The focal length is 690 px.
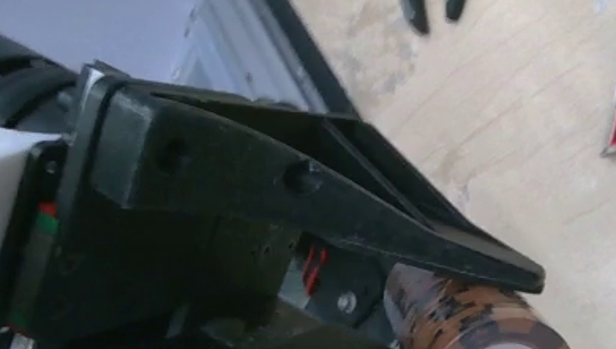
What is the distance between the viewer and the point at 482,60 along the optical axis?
0.42 meters

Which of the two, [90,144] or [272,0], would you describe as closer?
[90,144]

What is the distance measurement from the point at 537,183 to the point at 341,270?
17.9 centimetres

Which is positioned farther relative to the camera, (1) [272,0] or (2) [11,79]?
(1) [272,0]

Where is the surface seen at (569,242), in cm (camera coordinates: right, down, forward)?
(14.3, 3.7, 35.8)

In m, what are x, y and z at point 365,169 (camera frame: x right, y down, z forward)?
(0.017, -0.001, 0.197)

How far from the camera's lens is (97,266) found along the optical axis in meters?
0.16

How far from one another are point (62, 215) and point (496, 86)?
313 mm

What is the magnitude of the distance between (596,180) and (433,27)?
16.5 cm

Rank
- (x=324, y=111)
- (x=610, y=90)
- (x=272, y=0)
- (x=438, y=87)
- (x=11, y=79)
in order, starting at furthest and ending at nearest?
(x=272, y=0) > (x=324, y=111) > (x=438, y=87) > (x=610, y=90) > (x=11, y=79)

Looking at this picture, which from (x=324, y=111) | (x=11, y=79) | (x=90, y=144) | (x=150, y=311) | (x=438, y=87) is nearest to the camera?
(x=90, y=144)

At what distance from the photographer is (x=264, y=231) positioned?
0.21m

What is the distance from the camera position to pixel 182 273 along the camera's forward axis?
189 mm

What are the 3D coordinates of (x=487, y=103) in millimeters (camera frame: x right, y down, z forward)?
(111, -44, 415)

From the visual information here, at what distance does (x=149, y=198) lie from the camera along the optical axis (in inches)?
5.82

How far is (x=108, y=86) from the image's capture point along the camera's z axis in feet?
0.47

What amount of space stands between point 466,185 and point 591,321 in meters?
0.12

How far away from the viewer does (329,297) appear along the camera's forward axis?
0.52m

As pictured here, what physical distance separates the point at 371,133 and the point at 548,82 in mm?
198

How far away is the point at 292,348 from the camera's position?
0.662ft

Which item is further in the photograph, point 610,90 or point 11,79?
point 610,90

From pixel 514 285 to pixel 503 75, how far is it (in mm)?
246

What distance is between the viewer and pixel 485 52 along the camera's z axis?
1.371 feet
